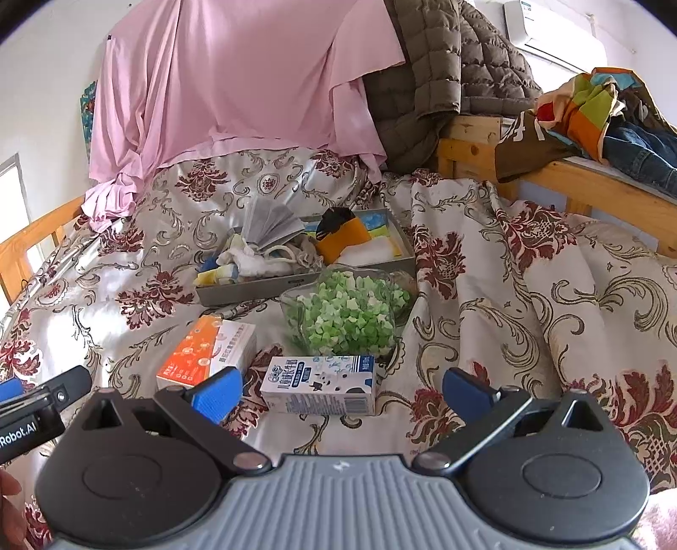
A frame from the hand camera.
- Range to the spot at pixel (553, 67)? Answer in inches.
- The camera is 44.2 in from the spot at pixel (553, 67).
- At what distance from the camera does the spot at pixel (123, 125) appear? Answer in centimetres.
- 87.4 cm or so.
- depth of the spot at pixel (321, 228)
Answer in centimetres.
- Roughly 49.4 cm from the viewpoint.
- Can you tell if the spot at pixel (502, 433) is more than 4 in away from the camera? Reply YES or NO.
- NO
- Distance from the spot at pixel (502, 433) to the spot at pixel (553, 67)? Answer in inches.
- Roughly 80.8 in in a straight line.
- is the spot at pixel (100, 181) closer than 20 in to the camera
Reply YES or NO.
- NO
